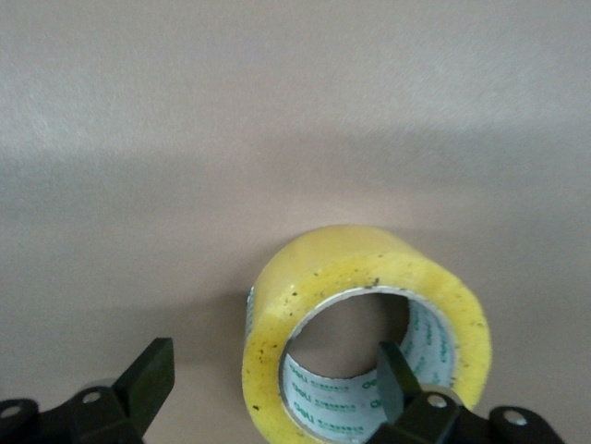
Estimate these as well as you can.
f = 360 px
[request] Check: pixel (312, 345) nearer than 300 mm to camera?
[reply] Yes.
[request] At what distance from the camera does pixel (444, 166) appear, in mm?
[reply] 184 mm.
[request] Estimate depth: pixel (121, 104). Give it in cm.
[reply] 16.3 cm.
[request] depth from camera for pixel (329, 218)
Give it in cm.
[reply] 18.4 cm.
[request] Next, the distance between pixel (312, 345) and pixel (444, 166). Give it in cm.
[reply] 11.9 cm.
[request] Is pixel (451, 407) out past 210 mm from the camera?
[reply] No.
